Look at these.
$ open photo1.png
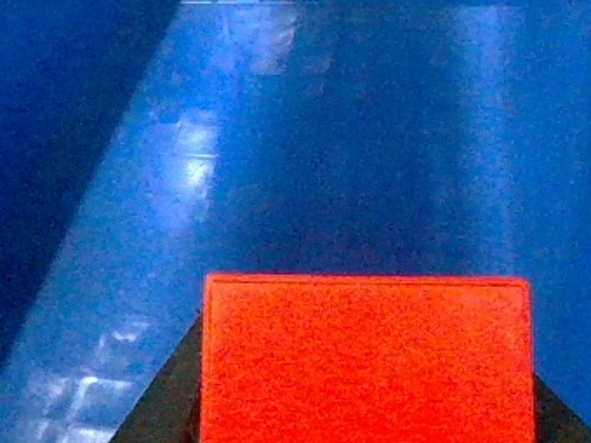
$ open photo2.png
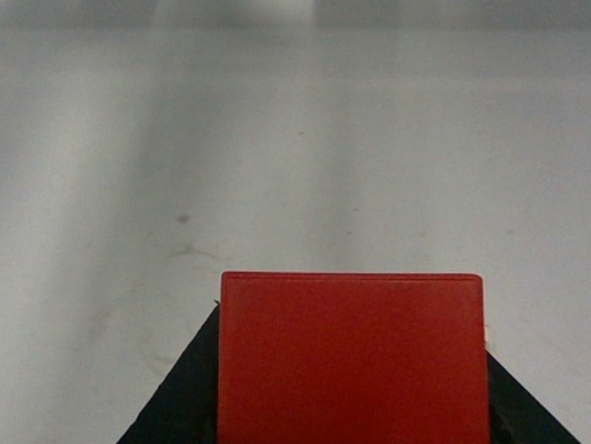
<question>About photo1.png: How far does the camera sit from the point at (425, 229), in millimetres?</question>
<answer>419 millimeters.</answer>
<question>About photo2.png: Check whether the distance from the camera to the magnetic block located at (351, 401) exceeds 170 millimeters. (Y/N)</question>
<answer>N.</answer>
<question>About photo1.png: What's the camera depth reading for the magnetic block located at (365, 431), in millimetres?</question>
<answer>72 millimeters.</answer>
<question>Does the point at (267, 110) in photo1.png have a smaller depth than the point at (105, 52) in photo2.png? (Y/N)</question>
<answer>N.</answer>
